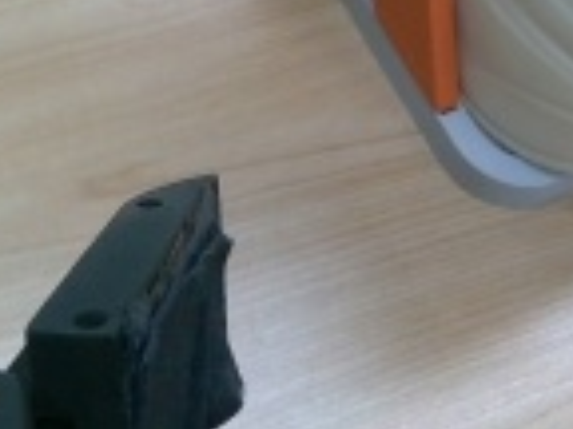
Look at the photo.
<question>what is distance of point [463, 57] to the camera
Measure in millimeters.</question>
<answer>225</answer>
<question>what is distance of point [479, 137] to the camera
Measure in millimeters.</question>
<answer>232</answer>
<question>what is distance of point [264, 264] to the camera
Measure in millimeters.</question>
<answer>220</answer>
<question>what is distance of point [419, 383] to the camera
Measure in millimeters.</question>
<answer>210</answer>
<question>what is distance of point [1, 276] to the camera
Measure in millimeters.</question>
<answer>212</answer>
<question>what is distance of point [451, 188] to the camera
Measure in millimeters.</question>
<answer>237</answer>
